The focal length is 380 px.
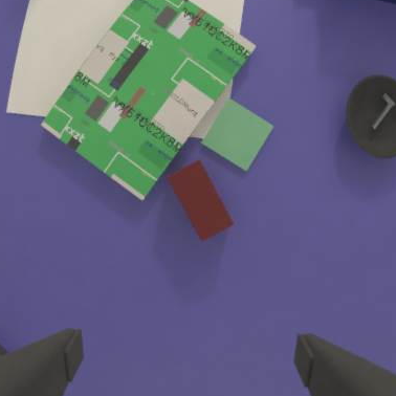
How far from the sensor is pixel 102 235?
0.432 m

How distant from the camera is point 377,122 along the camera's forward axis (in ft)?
1.352

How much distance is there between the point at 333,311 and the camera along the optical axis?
44.7 centimetres

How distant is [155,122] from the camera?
40.5 cm

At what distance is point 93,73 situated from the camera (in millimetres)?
398

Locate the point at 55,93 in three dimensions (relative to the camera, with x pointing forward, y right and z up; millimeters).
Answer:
(413, -164, 121)

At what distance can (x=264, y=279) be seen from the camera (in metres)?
0.441

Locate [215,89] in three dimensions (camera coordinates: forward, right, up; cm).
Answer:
(40.3, 1.9, 11.7)

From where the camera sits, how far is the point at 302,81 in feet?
1.373

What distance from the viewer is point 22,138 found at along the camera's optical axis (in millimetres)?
418

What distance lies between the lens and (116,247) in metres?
0.434
